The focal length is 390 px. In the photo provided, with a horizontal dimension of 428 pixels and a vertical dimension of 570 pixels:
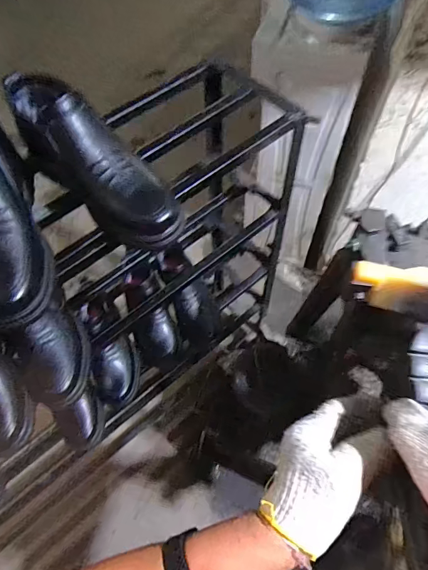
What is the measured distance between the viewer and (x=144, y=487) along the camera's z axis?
4.219 feet

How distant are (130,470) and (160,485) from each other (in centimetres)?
11.3

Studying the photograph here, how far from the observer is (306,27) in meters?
0.91

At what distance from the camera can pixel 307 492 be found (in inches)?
12.79

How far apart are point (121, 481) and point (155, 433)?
0.602 ft

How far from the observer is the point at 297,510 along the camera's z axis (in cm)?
32.3

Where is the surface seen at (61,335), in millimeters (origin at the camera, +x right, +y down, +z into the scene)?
(-251, 82, 633)

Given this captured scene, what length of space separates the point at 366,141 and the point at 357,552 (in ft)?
3.96

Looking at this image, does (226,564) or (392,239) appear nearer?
(226,564)

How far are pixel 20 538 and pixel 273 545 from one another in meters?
1.21

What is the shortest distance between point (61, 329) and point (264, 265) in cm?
56.1

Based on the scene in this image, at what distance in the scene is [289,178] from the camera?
75.2cm

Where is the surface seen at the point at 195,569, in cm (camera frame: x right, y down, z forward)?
(-1.6, 24.0, 33.2)

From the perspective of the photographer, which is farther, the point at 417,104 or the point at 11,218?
the point at 417,104

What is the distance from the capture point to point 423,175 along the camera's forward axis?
107.5cm

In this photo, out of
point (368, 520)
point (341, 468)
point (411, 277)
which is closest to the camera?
point (341, 468)

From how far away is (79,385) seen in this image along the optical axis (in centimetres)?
64.7

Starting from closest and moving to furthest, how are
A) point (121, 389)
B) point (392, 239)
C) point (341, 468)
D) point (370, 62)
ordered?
point (341, 468) → point (392, 239) → point (121, 389) → point (370, 62)

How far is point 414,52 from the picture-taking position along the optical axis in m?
0.82

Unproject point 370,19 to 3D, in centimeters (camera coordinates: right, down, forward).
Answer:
(36.5, -62.3, 91.0)

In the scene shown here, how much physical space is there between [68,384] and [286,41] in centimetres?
90.4

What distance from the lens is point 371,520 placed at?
1.21m
